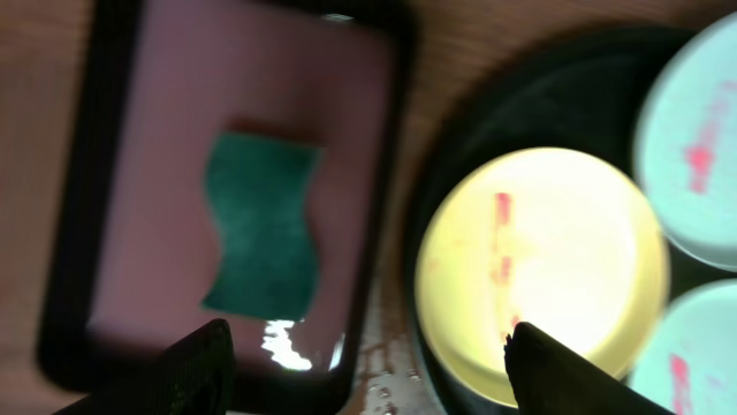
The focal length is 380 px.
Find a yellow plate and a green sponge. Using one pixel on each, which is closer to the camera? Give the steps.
Yellow plate: pixel (544, 251), depth ~ 27.9 cm
Green sponge: pixel (259, 167), depth ~ 23.1 cm
Depths: 23.1 < 27.9
Answer: green sponge
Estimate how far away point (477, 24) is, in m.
0.270
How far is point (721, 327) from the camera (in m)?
0.295
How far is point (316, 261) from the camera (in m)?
0.244
